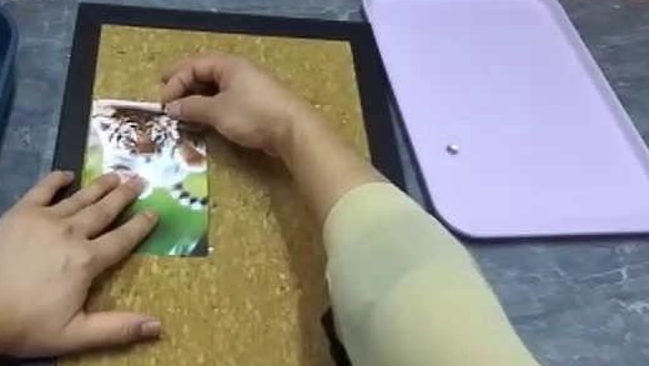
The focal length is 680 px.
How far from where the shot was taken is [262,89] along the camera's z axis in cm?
53.5

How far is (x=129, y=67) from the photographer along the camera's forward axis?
0.612m

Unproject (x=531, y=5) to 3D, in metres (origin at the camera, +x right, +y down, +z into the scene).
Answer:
(0.216, -0.191, 0.781)

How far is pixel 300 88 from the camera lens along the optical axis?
651 mm

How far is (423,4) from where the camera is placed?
751mm

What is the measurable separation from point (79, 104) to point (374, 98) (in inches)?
10.90

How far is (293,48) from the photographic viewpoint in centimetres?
67.3

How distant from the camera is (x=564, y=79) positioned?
2.392ft

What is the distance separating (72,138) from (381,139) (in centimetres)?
27.6

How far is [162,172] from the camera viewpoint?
56.2 centimetres

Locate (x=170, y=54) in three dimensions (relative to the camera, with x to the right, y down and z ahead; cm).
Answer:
(-14.5, -12.3, 63.1)

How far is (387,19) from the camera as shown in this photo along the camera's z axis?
2.381 ft

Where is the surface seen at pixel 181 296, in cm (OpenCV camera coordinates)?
(-10.7, 8.6, 51.1)

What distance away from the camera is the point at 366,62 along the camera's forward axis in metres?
0.687
